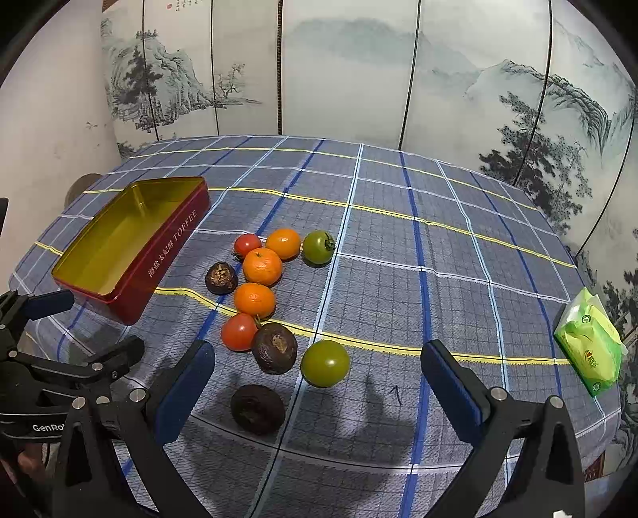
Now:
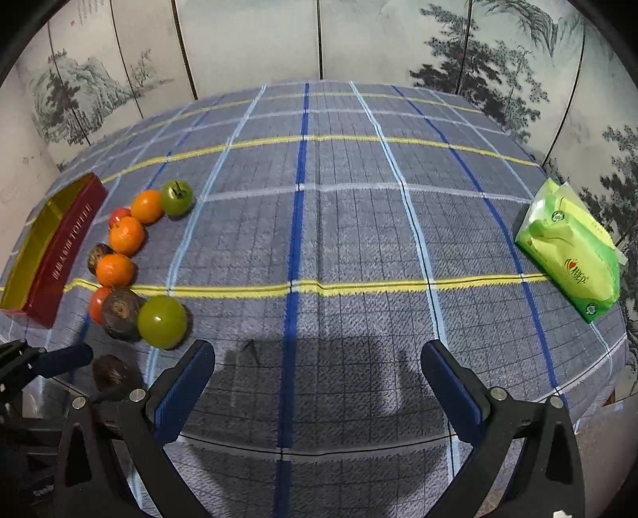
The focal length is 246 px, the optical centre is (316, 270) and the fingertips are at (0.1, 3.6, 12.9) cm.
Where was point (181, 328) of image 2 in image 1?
[347, 371]
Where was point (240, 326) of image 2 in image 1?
[387, 374]
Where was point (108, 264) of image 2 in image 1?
[255, 293]
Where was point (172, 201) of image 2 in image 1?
[321, 251]
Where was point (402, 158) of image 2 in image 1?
[487, 256]
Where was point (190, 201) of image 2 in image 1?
[333, 253]
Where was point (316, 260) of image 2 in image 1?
[441, 333]
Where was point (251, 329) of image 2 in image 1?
[395, 378]
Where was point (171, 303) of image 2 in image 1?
[340, 350]
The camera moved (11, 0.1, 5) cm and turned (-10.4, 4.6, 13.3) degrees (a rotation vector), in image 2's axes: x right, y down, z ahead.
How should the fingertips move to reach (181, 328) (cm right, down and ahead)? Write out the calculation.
Match in image 1: (347, 371)
Lens distortion: too large to triangulate
Estimated depth ≈ 13.8 cm
Right of the camera ≈ -8.7 cm
Down from the camera ≈ 3.7 cm
Offset = (right, down, depth) - fingertips = (-8.7, 3.7, 13.8) - (0.1, 3.6, 12.9) = (-8.8, 0.1, 0.9) cm
Between the fingers? no
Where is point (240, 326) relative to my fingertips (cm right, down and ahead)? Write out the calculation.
Match in image 1: (387, 374)
Lens distortion: too large to triangulate
Estimated depth ≈ 15.5 cm
Right of the camera ≈ -5.1 cm
Down from the camera ≈ 3.7 cm
Offset = (right, down, depth) - fingertips = (-5.1, 3.7, 15.5) - (0.1, 3.6, 12.9) = (-5.2, 0.1, 2.6) cm
Between the fingers? no
